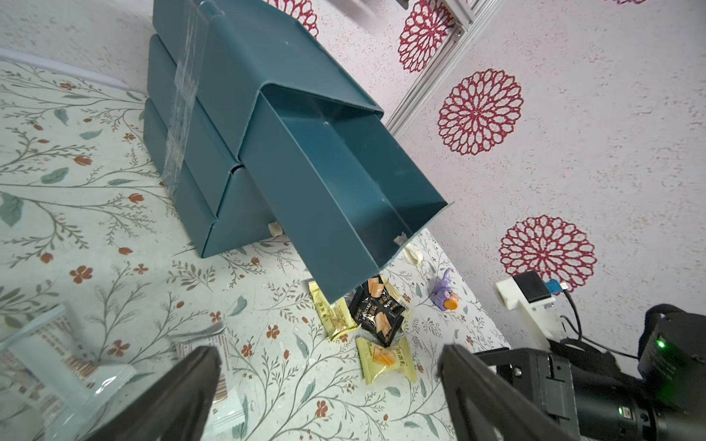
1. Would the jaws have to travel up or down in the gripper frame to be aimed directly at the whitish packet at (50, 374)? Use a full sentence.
To aim directly at the whitish packet at (50, 374), the end effector must shift, in its own frame, down.
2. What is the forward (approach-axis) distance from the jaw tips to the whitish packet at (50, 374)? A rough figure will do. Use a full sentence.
Depth-wise, along the approach, the whitish packet at (50, 374) lies in front of the fingers by 5 centimetres.
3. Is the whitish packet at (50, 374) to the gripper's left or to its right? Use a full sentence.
With the gripper as reference, the whitish packet at (50, 374) sits to the left.
